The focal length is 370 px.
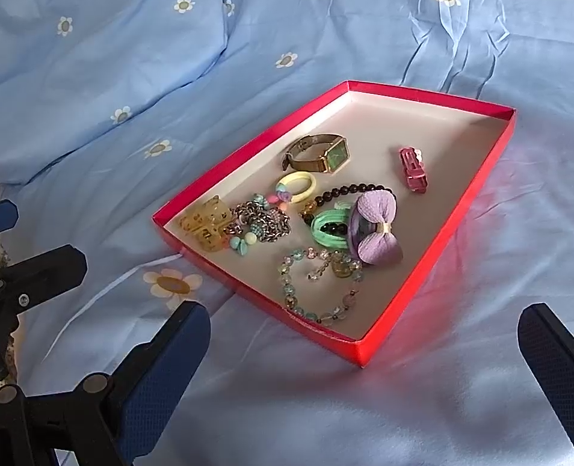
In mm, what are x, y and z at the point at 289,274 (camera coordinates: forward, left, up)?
(253, -1, -28)

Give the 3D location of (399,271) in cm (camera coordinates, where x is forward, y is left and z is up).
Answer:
(22.6, -7.0, -2.5)

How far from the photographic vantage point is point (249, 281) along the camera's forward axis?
0.851ft

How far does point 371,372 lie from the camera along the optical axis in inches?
7.05

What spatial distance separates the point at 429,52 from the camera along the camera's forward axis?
496 millimetres

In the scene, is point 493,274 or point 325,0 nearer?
point 493,274

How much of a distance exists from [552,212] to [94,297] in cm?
34.8

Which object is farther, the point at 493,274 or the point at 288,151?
the point at 288,151

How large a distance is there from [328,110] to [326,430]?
35.2 cm

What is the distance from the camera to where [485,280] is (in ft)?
0.643

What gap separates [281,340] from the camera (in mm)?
213

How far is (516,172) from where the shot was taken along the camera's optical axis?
0.895 feet

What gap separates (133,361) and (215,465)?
4.26 inches

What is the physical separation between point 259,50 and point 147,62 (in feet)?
0.815

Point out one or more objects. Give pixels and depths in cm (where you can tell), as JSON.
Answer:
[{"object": "red tray", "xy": [416, 275], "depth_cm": 20.0}, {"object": "purple bow", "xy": [374, 229], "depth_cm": 23.5}, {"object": "green hair tie", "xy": [329, 226]}, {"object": "watch", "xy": [317, 153]}, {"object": "pink clip", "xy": [413, 169], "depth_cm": 29.0}, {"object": "beaded bracelet", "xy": [321, 281]}]

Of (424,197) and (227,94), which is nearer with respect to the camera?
(424,197)

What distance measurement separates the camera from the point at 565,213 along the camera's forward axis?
218 millimetres

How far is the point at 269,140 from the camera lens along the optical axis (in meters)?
0.370
